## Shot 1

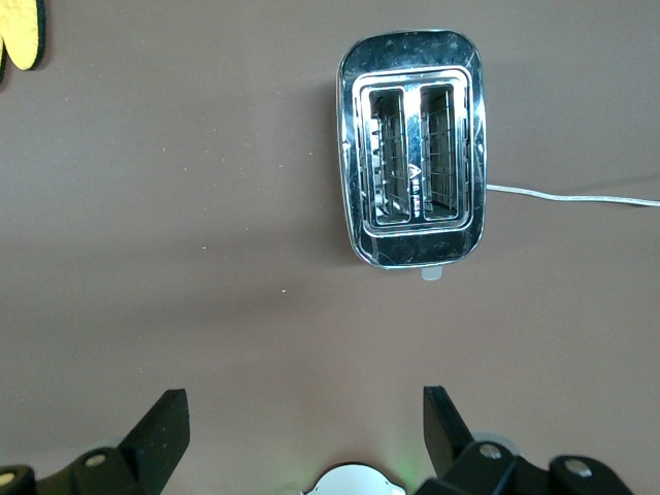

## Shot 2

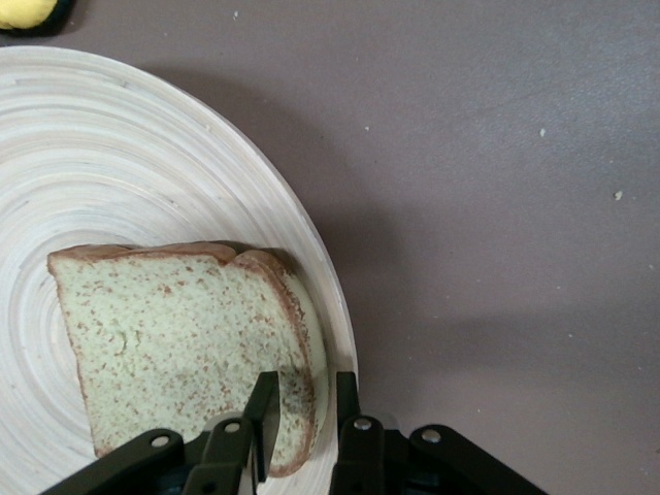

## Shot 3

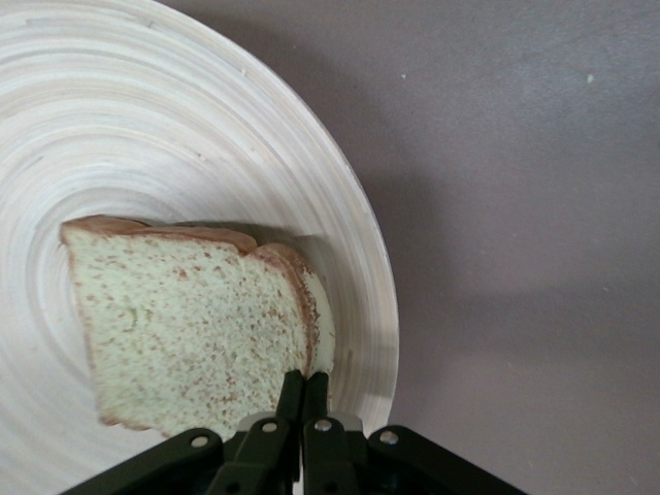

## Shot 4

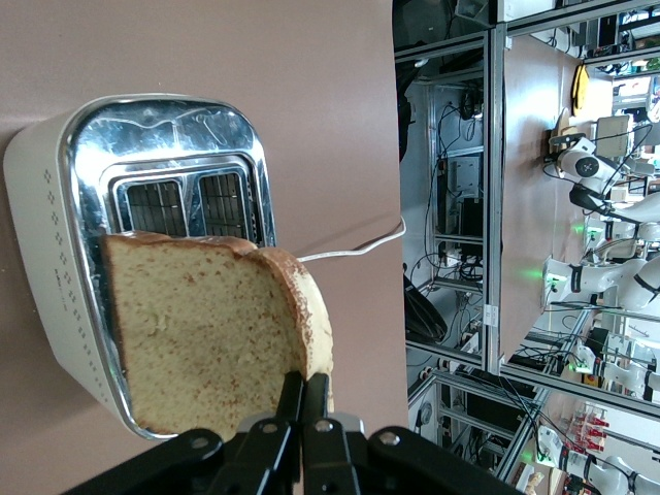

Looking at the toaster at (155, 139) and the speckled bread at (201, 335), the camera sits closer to the speckled bread.
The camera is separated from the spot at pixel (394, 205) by 81.3 cm.
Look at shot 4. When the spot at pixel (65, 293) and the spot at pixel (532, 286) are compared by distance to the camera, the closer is the spot at pixel (65, 293).
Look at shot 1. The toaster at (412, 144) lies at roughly 41.5 cm from the camera.
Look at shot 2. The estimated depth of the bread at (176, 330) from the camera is 17.4 cm.
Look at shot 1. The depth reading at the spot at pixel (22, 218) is 61.2 cm.
